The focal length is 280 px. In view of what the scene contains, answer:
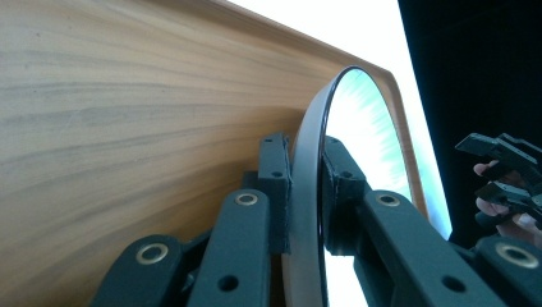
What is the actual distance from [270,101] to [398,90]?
0.803 ft

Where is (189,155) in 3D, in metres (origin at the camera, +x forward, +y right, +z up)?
(0.102, -0.030, -0.001)

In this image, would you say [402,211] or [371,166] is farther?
[371,166]

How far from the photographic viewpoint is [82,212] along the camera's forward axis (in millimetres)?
73

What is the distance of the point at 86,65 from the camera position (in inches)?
3.14

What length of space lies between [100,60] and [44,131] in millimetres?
27

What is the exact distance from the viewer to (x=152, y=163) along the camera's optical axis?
0.297ft

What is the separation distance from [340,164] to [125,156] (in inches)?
2.60

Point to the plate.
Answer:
(307, 128)

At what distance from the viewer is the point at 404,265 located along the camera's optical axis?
53mm

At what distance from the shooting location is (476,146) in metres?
0.351

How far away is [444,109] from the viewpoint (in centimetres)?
101.4

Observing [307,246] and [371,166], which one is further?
[371,166]

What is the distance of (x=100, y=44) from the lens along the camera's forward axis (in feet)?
0.275

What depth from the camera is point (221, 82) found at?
121mm

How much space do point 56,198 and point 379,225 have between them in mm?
79

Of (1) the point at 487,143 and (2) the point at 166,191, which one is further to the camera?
(1) the point at 487,143

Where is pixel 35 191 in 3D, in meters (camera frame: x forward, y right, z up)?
(0.066, -0.057, -0.009)
